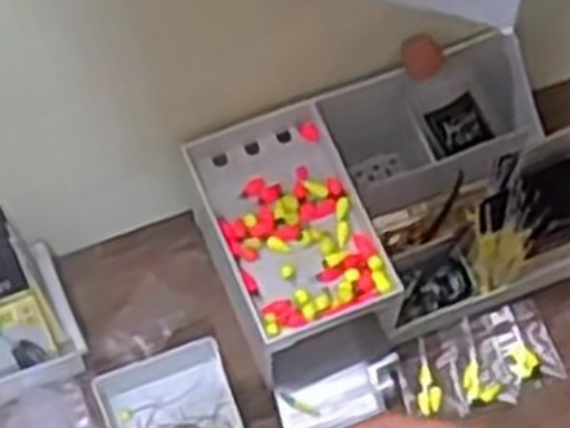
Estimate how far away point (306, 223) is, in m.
0.70
